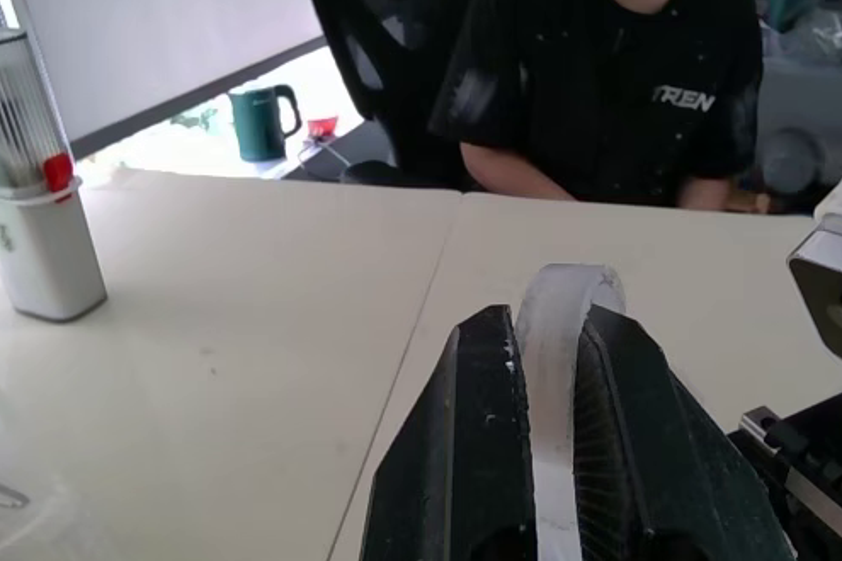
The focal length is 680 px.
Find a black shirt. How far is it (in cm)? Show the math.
Pixel: (608, 53)
Edge pixels: (460, 39), (759, 87)
Span in the image = √((759 − 460)² + (87 − 39)²) = 303 px
Actual span ≈ 43.5 cm
Depth = focal length × actual span ÷ span in the image = 680 × 43.5 ÷ 303 = 97.6 cm
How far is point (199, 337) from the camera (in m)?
0.455
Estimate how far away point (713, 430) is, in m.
0.072
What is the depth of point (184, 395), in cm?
40.5
